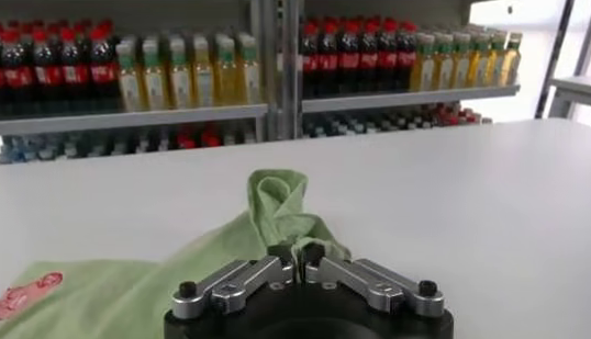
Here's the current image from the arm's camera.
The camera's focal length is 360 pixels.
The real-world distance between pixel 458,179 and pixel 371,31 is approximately 32.0 inches.
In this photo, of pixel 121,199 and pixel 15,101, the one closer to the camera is pixel 121,199.
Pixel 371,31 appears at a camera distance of 47.0 inches.
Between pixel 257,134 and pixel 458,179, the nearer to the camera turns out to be pixel 458,179.
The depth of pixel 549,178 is 21.5 inches.
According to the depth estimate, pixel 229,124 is 53.8 inches from the camera.
